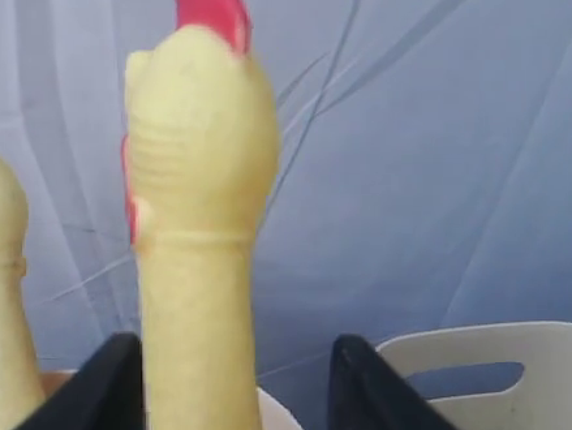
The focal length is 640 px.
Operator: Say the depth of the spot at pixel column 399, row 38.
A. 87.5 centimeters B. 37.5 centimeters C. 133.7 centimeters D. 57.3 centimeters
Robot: B.
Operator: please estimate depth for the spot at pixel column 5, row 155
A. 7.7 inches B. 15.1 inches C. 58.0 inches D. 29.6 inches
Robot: B.
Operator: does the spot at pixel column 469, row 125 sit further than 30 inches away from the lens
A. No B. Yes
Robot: A.
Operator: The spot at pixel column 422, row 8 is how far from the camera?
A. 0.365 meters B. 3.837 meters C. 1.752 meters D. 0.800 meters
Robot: A.
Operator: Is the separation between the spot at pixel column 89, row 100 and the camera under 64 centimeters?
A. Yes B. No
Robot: A.
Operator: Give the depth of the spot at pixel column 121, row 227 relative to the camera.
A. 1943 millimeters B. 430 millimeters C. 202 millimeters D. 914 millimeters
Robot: B.
